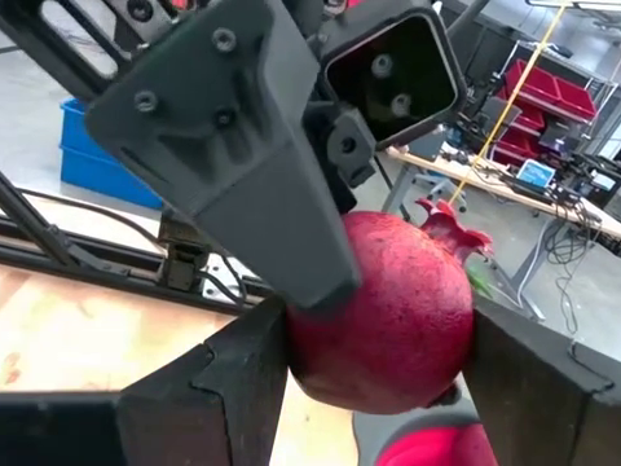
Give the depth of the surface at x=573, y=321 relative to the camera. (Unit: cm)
301 centimetres.
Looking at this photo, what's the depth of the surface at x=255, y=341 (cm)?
8 centimetres.
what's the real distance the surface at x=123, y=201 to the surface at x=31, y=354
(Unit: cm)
189 centimetres.
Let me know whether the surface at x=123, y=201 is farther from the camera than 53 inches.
Yes.
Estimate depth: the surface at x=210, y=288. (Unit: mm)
593 millimetres.
